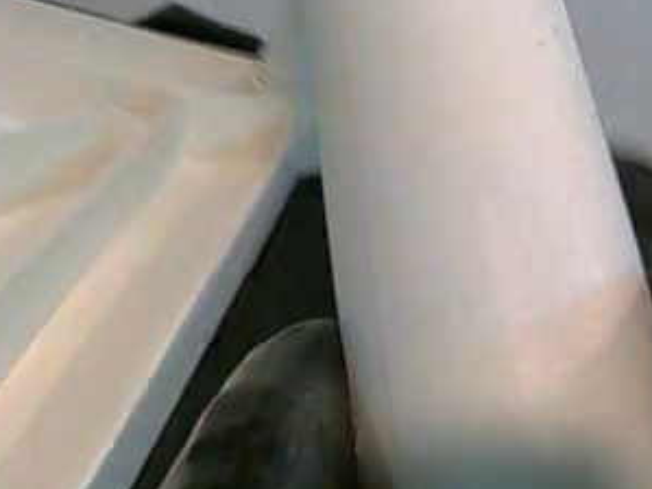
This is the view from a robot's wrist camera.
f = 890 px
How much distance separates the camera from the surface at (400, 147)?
Around 8.5 centimetres

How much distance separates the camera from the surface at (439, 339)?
Around 7.6 centimetres

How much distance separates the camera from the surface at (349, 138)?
Around 8.9 centimetres

